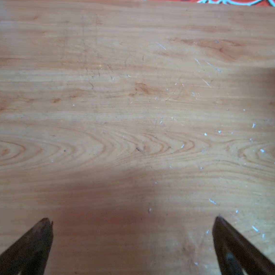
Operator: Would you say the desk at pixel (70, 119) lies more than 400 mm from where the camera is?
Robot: no
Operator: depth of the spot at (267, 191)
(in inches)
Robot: 6.7 in
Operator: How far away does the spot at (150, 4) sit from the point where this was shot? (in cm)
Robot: 33.9 cm
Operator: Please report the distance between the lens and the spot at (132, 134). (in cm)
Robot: 18.9 cm
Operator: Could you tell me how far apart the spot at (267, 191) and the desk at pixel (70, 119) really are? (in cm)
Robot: 22.3 cm
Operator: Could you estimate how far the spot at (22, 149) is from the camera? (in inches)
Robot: 6.7 in
